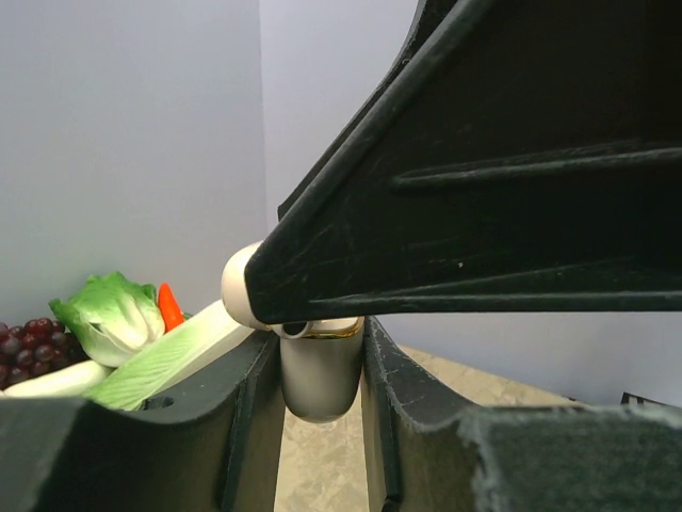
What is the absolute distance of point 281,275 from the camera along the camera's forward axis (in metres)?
0.079

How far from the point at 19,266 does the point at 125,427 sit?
65.7 cm

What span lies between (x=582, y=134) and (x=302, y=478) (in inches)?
19.93

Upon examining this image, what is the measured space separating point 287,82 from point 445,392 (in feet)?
2.763

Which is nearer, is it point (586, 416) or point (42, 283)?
point (586, 416)

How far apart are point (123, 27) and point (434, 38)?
0.706 meters

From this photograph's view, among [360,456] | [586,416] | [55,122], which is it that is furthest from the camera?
[55,122]

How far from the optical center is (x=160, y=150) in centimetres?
69.0

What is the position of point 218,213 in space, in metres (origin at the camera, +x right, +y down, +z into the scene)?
(-0.256, -0.090, 0.825)

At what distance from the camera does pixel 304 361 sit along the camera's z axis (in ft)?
0.346

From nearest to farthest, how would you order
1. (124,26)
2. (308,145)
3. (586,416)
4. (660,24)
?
(586,416) → (660,24) → (124,26) → (308,145)

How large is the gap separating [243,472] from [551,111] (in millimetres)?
82

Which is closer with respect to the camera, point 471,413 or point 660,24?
point 471,413

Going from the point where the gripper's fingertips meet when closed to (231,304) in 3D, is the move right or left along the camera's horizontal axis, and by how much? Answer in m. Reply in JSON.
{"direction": "left", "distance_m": 0.021}

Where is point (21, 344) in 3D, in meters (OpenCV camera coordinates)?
(-0.403, 0.104, 0.507)

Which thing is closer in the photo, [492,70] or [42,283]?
[492,70]

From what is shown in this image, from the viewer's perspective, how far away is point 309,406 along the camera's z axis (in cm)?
10.9

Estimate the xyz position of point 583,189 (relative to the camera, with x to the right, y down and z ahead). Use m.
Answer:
(0.041, -0.012, 0.071)

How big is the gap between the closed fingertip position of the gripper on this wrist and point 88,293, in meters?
0.567

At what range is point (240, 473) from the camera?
0.232 feet

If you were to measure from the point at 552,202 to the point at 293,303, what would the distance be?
51 millimetres

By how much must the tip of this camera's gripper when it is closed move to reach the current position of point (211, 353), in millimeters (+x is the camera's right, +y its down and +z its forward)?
(-160, 92, 363)

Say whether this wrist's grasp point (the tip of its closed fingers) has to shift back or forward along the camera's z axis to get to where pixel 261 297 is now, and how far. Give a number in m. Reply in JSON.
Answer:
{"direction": "back", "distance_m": 0.068}

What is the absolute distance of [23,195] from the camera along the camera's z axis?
0.538 metres

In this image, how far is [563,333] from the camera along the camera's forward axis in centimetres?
67.2

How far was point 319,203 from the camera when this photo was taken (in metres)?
0.075

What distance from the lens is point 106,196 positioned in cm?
62.7
